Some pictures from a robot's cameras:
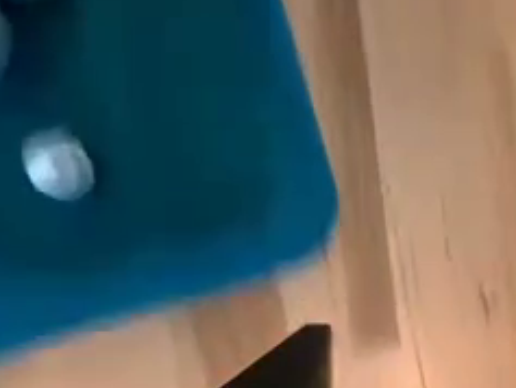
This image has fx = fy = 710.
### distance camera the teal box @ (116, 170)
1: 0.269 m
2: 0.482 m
1: 0.269 m

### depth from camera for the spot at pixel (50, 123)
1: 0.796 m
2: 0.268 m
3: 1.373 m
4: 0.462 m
2: 0.268 m

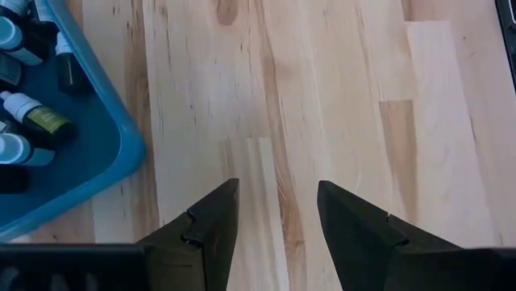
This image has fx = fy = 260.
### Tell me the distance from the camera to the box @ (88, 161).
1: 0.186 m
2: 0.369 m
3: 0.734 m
1: 0.186 m

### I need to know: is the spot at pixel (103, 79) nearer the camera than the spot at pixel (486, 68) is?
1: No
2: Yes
2: Yes

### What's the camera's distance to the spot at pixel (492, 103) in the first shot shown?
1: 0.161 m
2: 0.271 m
2: 0.271 m

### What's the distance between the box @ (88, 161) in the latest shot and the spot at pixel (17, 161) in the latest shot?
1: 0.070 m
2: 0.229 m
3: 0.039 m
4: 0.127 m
3: 0.039 m

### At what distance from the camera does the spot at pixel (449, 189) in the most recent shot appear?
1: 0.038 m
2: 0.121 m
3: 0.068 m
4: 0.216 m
4: 0.216 m

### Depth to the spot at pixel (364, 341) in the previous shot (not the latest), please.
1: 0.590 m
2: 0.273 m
2: 0.273 m

